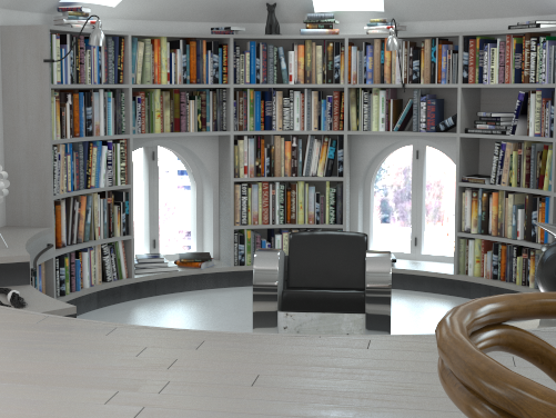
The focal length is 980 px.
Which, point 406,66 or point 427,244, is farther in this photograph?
point 427,244

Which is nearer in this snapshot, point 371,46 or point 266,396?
point 266,396

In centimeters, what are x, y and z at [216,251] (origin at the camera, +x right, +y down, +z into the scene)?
(-52, 36, 839)

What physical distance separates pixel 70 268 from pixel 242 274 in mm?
1624

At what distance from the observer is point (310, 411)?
9.59 feet

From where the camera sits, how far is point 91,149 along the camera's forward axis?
23.4 feet

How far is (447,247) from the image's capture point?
31502mm

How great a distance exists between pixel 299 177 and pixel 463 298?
5.36ft

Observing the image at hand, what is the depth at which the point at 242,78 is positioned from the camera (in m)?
7.97

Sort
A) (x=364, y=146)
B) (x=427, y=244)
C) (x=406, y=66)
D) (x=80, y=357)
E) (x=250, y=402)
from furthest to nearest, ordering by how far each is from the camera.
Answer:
(x=427, y=244), (x=364, y=146), (x=406, y=66), (x=80, y=357), (x=250, y=402)

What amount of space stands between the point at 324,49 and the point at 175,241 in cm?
2010

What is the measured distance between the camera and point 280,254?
5986 millimetres

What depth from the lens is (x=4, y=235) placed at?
20.7 feet

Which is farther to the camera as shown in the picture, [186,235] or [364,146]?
[186,235]

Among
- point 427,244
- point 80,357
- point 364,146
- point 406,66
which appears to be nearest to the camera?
point 80,357

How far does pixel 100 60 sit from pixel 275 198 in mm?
1889

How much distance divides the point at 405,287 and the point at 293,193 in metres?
1.19

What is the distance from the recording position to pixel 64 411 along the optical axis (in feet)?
9.52

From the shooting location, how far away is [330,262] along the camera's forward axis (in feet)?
20.6

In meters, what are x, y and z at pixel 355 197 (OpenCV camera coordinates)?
(0.66, -0.10, 8.43)

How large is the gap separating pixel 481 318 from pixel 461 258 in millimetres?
6842

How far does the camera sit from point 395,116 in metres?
8.02

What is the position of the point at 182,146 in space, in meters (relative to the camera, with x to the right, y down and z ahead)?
(-0.80, -0.52, 8.20)
